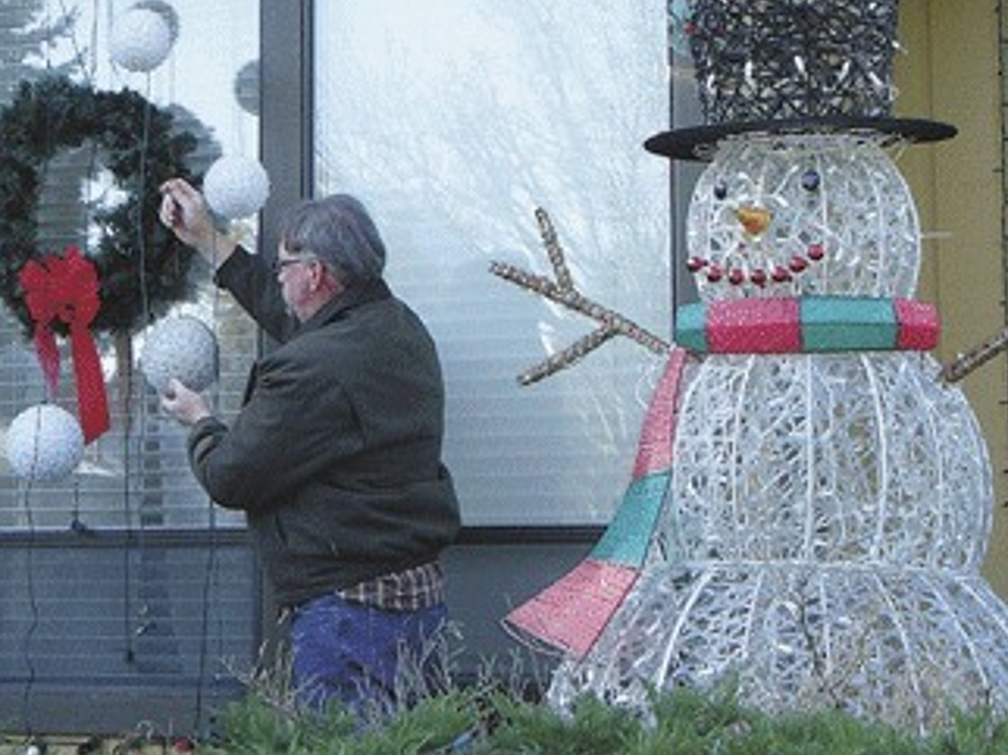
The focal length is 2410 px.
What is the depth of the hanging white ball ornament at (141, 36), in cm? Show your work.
Edge pixels: (141, 6), (141, 74)
Actual span ≈ 16.7 cm
Span in the image = 74 − 6 = 68 px
Depth = focal length × actual span ÷ span in the image = 2410 × 16.7 ÷ 68 = 591.9 cm
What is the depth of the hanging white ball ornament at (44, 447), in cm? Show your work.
Edge pixels: (2, 445), (85, 445)
Actual span ≈ 20.2 cm
Span in the image = 85 − 2 = 83 px
Depth = focal length × actual span ÷ span in the image = 2410 × 20.2 ÷ 83 = 586.5 cm
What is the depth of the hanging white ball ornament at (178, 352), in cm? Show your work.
Edge pixels: (137, 354), (220, 354)
Actual span ≈ 20.2 cm
Span in the image = 220 − 137 = 83 px
Depth = focal length × actual span ÷ span in the image = 2410 × 20.2 ÷ 83 = 586.5 cm
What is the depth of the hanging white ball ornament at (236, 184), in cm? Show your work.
Edge pixels: (202, 187), (271, 187)
Actual span ≈ 16.5 cm
Span in the image = 271 − 202 = 69 px
Depth = focal length × actual span ÷ span in the image = 2410 × 16.5 ÷ 69 = 576.3 cm
